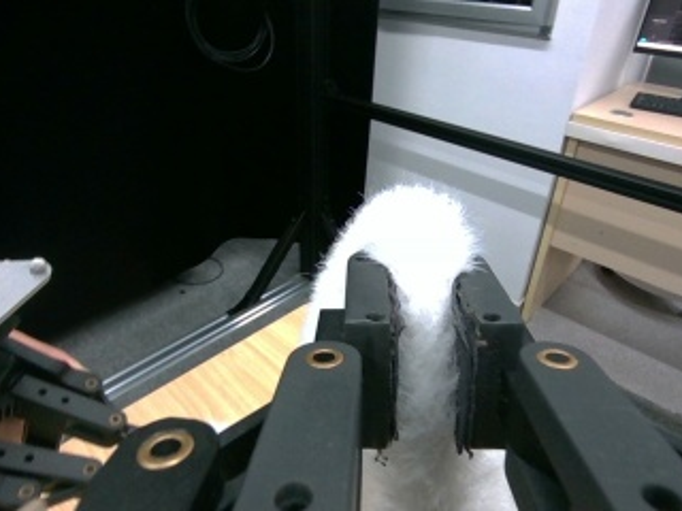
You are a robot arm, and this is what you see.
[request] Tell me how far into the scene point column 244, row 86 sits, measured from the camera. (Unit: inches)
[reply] 58.8
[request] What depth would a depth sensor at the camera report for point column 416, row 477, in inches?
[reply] 3.9
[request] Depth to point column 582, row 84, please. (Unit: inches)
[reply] 45.4
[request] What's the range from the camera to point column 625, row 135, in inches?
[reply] 42.9
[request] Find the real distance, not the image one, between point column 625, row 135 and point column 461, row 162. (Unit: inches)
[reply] 19.5
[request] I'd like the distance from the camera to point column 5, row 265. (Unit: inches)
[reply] 7.1
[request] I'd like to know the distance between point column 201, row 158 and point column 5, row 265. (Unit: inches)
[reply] 55.4
